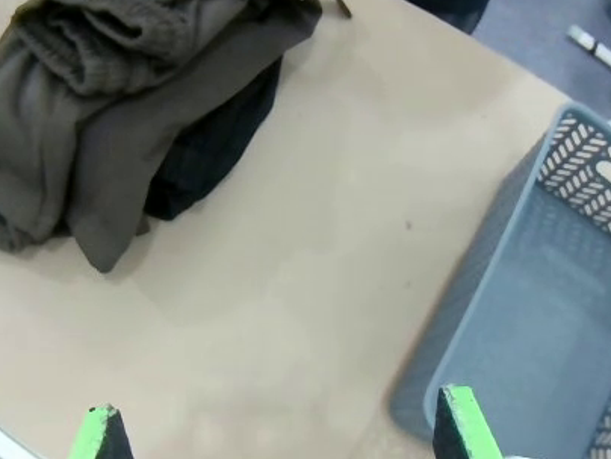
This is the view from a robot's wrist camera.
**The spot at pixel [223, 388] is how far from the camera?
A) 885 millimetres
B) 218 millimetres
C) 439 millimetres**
C

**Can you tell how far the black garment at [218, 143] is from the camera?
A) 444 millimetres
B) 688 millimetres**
A

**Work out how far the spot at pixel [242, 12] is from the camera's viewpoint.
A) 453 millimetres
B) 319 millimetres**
A

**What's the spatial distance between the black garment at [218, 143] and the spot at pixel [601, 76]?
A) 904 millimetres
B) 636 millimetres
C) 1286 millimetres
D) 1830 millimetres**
D

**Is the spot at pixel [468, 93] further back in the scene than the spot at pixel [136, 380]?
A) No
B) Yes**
B

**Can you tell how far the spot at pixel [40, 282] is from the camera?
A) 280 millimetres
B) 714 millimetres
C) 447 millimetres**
C

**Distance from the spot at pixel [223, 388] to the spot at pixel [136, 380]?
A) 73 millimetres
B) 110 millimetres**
A

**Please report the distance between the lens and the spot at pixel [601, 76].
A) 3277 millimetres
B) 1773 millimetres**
B

